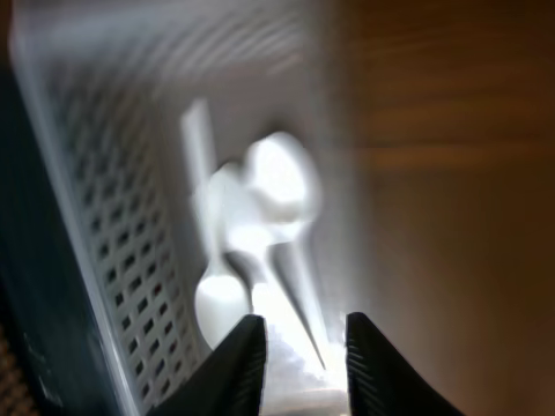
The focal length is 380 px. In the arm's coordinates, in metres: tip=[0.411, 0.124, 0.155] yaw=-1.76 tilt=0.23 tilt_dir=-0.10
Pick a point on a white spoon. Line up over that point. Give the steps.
White spoon: pixel (283, 184)
Spot straight below the gripper: (305, 210)
Error right in the image ≈ -0.015 m
Error up in the image ≈ 0.019 m
Image right, in the arm's axes = (cos(yaw), sin(yaw)) = (cos(-1.76), sin(-1.76)) = (-0.188, -0.982)
Image up, in the arm's axes = (-sin(yaw), cos(yaw)) = (0.982, -0.188)
Move = error right × image right + error up × image up = -0.015 × (-0.188, -0.982) + 0.019 × (0.982, -0.188) = (0.021, 0.011) m
New position = tip + move = (0.411, 0.124) + (0.021, 0.011) = (0.432, 0.135) m
Length of the move = √(0.021² + 0.011²) = 0.024 m
Lined up already (within 0.02 m)? 0.024 ≥ 0.02, so no
